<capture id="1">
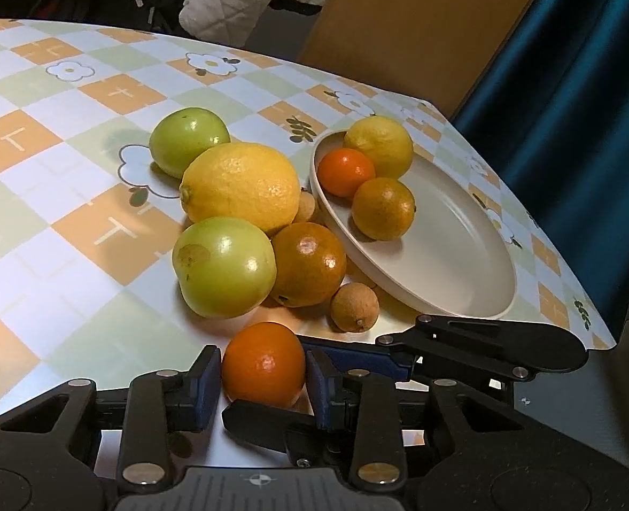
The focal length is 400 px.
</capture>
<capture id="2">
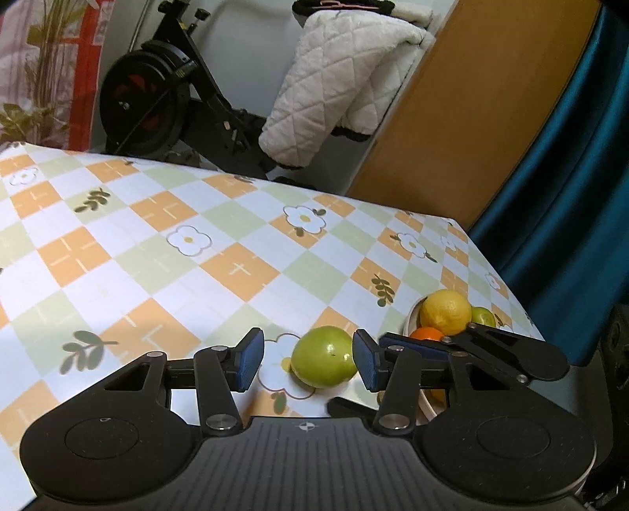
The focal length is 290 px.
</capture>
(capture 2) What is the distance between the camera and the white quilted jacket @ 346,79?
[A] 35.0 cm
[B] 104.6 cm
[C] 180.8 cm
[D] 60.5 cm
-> [D]
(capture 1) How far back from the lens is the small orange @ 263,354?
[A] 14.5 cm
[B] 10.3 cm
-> [A]
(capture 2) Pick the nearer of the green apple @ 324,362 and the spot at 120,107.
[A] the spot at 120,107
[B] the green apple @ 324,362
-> [B]
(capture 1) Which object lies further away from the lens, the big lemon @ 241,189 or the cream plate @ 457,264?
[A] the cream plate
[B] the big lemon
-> [A]
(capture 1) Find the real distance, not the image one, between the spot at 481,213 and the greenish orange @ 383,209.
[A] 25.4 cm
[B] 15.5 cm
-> [B]
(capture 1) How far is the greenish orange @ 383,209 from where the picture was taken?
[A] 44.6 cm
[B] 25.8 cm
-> [B]
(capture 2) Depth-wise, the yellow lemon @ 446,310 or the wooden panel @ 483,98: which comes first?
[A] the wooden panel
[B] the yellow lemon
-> [B]
